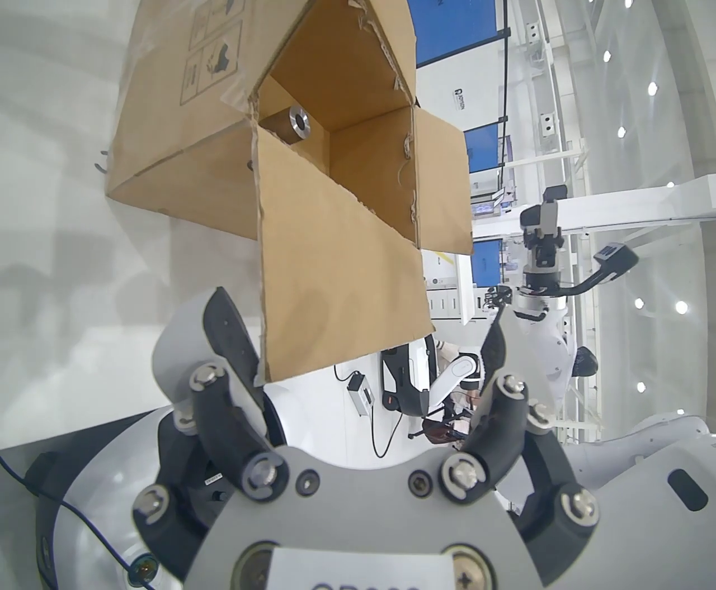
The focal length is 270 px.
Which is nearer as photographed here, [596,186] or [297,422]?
[297,422]

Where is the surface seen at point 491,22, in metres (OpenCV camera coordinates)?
(1.107, -2.413, 2.164)

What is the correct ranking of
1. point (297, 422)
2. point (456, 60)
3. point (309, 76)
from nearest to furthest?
point (309, 76)
point (297, 422)
point (456, 60)

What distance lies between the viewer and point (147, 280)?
217 mm

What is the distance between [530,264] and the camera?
0.427 meters

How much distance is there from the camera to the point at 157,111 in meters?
0.159

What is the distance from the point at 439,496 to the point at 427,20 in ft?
10.814

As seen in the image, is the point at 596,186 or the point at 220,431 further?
the point at 596,186

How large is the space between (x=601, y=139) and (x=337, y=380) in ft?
21.189

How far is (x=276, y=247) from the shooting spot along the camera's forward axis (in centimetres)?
12.1

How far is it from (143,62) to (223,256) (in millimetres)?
165

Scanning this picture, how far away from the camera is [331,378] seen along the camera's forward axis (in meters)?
1.546

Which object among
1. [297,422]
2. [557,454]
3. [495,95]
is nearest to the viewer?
[557,454]

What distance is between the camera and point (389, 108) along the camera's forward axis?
1.342 ft

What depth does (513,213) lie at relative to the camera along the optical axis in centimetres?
536.1

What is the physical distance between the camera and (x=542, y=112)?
4893 mm

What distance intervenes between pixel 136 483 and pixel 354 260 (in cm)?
53.5

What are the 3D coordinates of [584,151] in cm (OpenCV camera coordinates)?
(416.5, -274.6, 480.1)

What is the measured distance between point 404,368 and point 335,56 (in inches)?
73.53

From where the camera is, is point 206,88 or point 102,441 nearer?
point 206,88

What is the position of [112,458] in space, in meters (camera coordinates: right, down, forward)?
(-0.414, 0.268, 0.405)

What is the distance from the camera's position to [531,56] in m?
4.526

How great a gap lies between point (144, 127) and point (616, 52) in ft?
23.753
